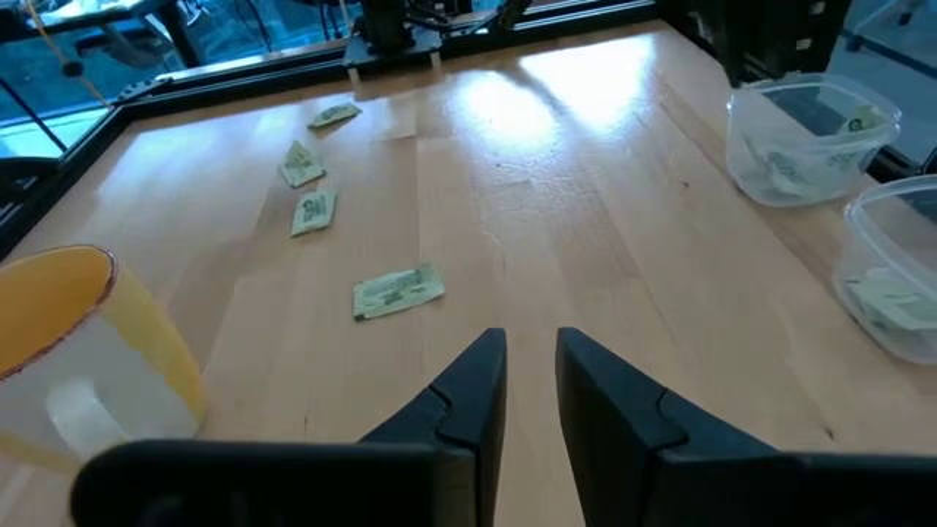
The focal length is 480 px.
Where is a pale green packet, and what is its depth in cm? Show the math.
Position in the image: (407, 287)
Endpoints: (355, 303), (439, 279)
Size in pixels = sqrt((439 - 355)^2 + (303 - 279)^2) = 87 px
Actual size ≈ 5.9 cm
Depth = focal length * actual size / size in pixels = 480 * 5.9 / 87 = 32.6 cm
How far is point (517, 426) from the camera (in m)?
0.24
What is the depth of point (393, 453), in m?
0.04
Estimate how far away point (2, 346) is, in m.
0.22
